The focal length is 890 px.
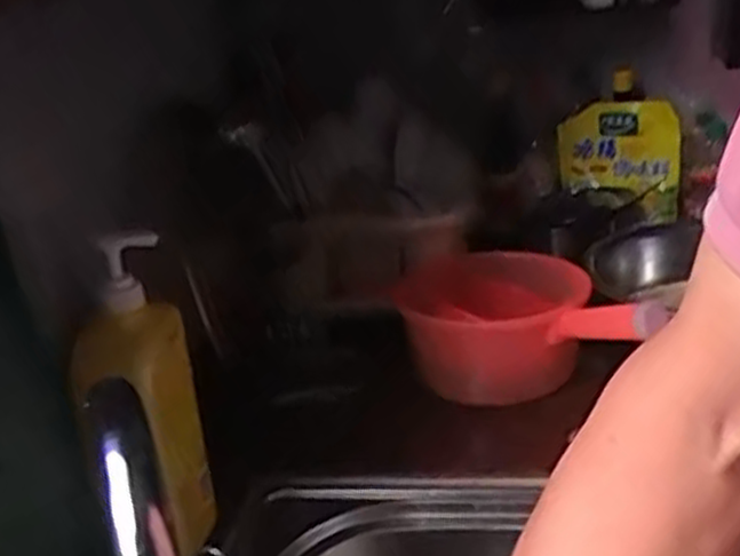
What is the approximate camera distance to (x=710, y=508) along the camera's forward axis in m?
0.39

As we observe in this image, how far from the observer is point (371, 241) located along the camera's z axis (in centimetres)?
106.1

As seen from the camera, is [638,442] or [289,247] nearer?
[638,442]

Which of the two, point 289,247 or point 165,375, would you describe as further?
point 289,247

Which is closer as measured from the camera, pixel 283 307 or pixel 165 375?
pixel 165 375

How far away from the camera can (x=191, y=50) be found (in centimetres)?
95.3

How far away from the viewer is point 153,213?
1.07 meters

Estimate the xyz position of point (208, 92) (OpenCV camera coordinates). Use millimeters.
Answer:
(-183, -211, 1013)

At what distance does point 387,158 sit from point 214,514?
0.58 metres

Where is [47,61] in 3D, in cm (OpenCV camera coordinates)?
(-24.1, -16.2, 66.7)

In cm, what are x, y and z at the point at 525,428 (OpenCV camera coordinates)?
(17.8, 17.2, 101.6)

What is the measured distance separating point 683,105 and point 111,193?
2.818 feet

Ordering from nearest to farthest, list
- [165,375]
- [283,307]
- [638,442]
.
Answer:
1. [638,442]
2. [165,375]
3. [283,307]

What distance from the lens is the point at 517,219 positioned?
1.30 meters

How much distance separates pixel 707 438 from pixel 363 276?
68.0cm

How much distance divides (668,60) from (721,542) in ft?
3.53

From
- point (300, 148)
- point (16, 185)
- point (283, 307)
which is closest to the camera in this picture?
point (16, 185)

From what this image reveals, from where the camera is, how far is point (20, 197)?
811 millimetres

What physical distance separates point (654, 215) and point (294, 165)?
51.4cm

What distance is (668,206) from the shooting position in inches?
49.28

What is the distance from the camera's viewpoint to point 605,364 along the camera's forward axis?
1031 millimetres

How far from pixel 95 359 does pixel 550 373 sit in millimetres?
474

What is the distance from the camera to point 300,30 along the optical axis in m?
1.25
